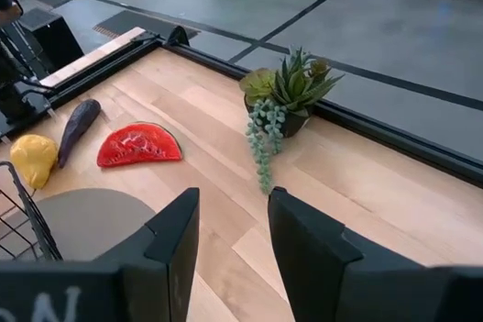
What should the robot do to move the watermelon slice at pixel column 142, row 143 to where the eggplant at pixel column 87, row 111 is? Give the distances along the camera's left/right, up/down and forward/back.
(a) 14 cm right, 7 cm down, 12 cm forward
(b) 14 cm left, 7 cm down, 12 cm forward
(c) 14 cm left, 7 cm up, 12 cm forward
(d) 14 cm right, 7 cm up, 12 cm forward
c
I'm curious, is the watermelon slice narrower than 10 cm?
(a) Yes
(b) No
a
